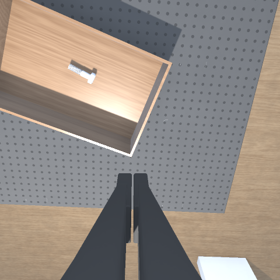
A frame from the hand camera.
Is the bolt at (83, 73) further away from the camera than pixel (9, 229)? Return a boolean. False
Is the bin at (44, 83) further away from the camera than pixel (210, 200)? Return a boolean. False
Is pixel (184, 192) further away from the camera than pixel (103, 105)? Return a boolean. True
Is pixel (96, 44) further away from the camera than pixel (257, 213)? Return a boolean. False
Give me the range from the camera to pixel (130, 113). Round it. 0.42 m
